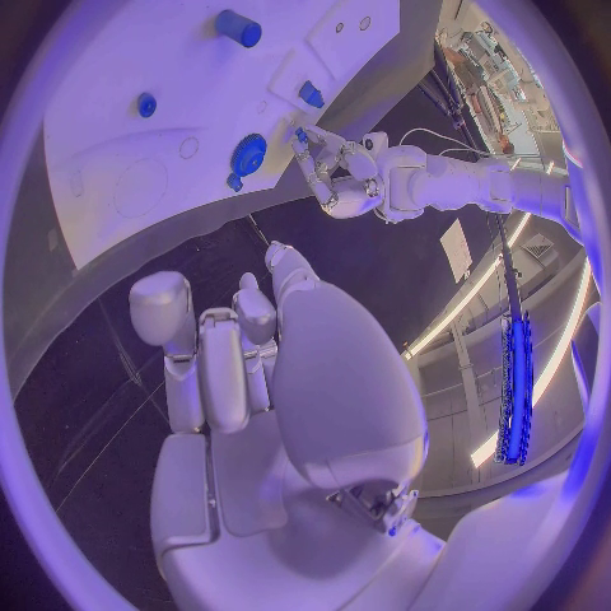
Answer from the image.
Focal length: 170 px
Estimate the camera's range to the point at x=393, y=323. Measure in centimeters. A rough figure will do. 101 centimeters
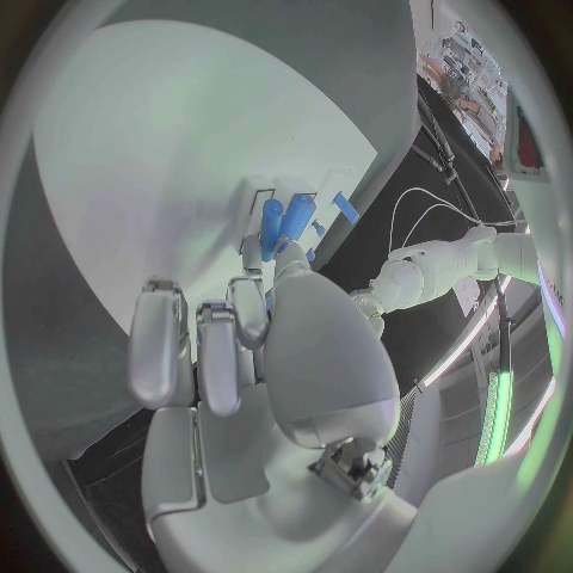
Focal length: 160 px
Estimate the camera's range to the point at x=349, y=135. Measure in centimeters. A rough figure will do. 14 centimeters
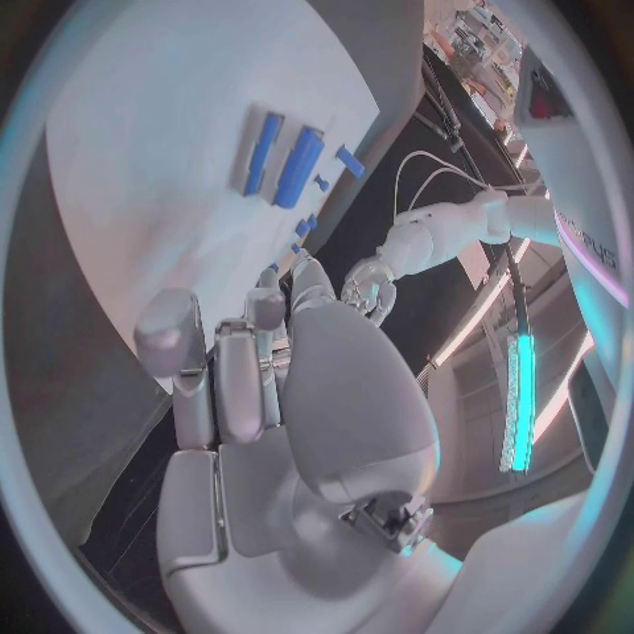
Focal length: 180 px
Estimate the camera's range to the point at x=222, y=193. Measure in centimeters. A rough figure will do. 11 centimeters
